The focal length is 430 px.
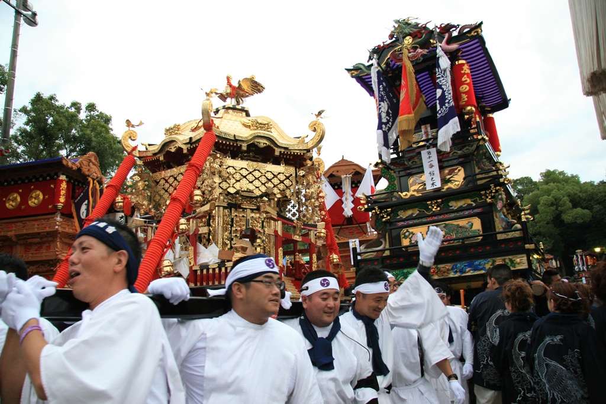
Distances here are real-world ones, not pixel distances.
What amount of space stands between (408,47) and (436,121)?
2878 millimetres

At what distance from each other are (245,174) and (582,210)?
2442 cm

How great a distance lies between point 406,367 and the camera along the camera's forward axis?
386cm

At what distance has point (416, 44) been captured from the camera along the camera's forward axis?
551 inches

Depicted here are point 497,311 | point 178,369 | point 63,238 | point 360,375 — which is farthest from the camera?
point 63,238

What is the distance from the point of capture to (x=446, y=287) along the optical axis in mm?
6367

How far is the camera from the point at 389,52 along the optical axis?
1437 cm

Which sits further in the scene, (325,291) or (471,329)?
(471,329)

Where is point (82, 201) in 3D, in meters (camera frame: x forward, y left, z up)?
(13.19, 6.82, 0.02)

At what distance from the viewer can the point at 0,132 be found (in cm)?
1422

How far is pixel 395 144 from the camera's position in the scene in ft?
49.9

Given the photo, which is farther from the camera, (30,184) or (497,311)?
(30,184)

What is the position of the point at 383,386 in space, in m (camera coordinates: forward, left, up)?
(3.42, -0.65, -1.48)

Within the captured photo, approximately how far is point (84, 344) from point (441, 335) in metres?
4.47

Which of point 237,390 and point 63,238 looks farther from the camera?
point 63,238

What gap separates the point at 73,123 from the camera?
18047 mm

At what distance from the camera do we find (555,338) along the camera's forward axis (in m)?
3.44

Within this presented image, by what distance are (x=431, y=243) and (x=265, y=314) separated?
168 centimetres

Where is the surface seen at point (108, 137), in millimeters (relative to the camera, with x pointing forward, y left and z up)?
(18984, 8659, 2873)

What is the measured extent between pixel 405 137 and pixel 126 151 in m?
8.24

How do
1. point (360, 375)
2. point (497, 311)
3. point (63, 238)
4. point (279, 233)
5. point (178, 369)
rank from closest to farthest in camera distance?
point (178, 369)
point (360, 375)
point (497, 311)
point (279, 233)
point (63, 238)

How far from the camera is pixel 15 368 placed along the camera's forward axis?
1869 mm

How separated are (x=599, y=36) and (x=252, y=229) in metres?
4.91
